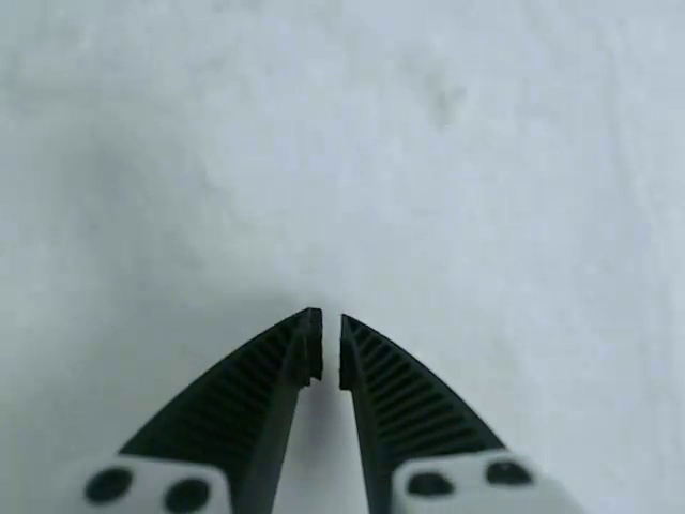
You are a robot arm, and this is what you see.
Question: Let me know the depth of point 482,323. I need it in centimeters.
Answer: 13.3 cm

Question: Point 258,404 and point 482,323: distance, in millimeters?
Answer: 67 mm

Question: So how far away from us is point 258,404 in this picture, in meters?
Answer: 0.094 m

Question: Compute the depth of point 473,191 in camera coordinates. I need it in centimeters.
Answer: 13.7 cm

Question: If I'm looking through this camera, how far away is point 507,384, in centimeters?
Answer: 13.1 cm

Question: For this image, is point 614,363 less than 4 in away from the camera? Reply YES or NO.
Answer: NO

